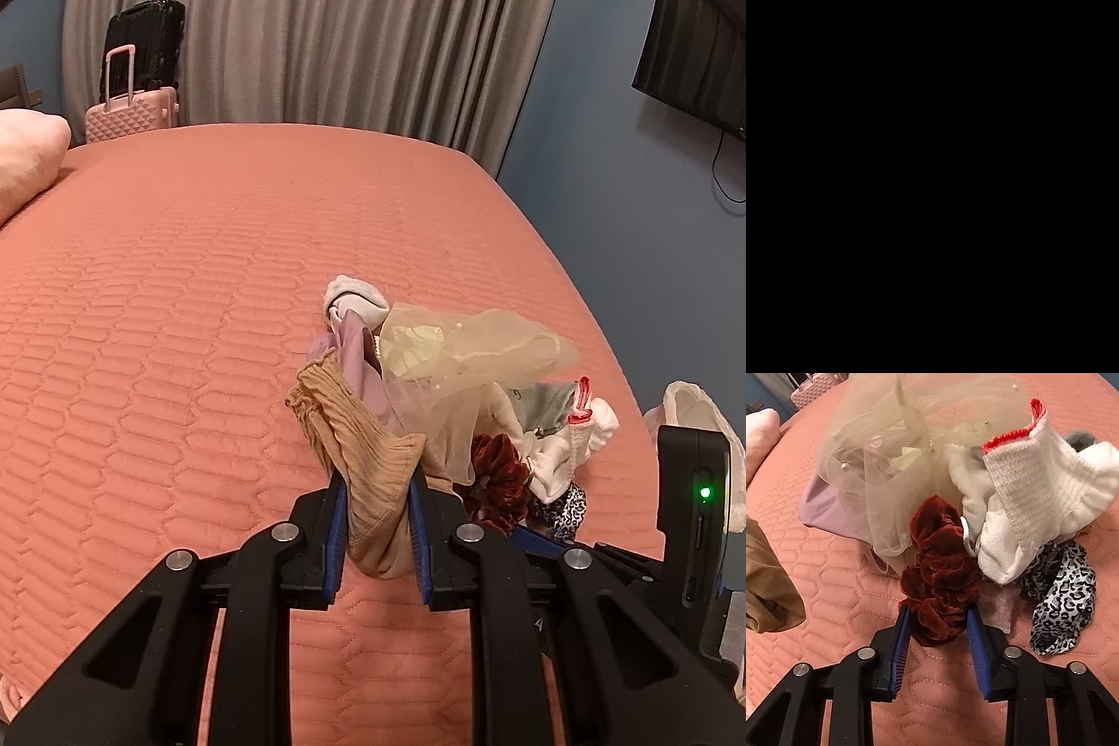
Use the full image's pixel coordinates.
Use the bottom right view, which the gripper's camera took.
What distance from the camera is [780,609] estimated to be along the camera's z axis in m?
0.10

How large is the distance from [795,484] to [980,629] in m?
0.43

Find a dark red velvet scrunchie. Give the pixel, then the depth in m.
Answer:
[940,562], 0.105 m

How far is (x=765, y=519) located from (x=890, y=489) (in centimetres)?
41.3

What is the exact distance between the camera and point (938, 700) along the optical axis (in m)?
0.13

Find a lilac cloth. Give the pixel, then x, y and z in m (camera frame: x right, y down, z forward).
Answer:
(827, 508), at (-0.074, -0.036, 0.140)

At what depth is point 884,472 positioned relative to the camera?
0.12 m

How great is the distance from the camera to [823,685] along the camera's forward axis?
63 mm

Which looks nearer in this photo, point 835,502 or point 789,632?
point 835,502

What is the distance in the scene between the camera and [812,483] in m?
0.14

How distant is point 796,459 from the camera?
1.440 ft

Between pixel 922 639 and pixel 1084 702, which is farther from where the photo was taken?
pixel 922 639

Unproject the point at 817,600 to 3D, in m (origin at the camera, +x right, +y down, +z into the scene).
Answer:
(-0.121, 0.043, 0.206)

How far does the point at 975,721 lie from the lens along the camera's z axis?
0.374ft

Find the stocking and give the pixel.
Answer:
(746, 569)

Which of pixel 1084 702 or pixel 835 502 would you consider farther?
pixel 835 502

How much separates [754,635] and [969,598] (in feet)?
1.12

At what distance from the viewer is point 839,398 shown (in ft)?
1.91

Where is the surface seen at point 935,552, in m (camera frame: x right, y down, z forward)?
(0.001, -0.003, 0.106)

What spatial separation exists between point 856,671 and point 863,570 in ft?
0.46
